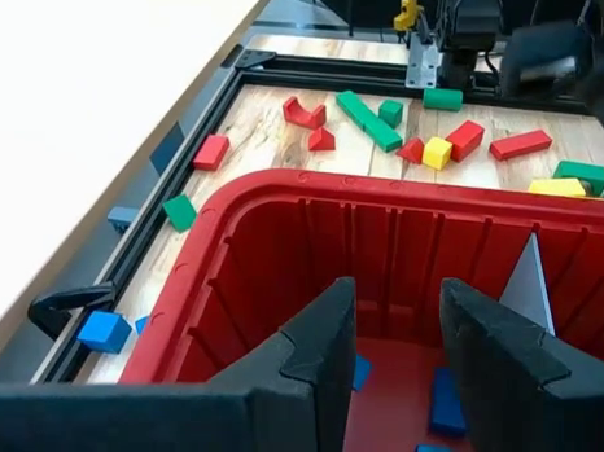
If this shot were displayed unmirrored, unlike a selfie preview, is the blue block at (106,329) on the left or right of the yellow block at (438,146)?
left
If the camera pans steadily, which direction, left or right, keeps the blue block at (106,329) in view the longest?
left
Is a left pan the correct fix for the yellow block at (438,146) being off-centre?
no
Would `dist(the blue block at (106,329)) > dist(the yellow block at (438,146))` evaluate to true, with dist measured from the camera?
no
